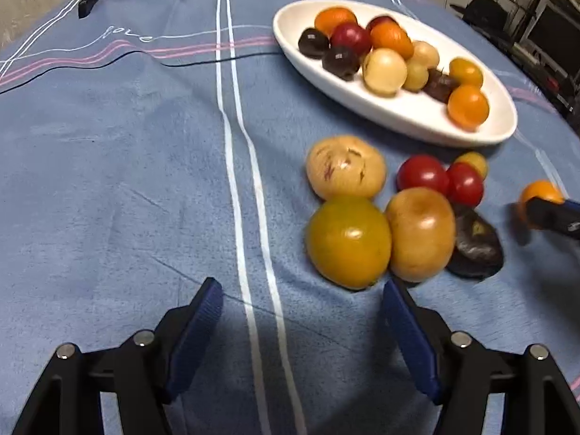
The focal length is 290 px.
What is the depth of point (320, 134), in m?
0.190
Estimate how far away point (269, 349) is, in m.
0.110
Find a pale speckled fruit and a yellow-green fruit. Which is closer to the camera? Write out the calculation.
Pale speckled fruit: at (343, 166), depth ≈ 13.6 cm
Yellow-green fruit: at (348, 241), depth ≈ 11.4 cm
Comparison: 11.4 < 13.6
Closer to the camera: yellow-green fruit
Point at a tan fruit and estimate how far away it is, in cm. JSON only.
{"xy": [420, 231], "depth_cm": 11.7}
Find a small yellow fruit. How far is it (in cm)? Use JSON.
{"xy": [473, 163], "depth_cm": 17.6}
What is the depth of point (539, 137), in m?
0.264
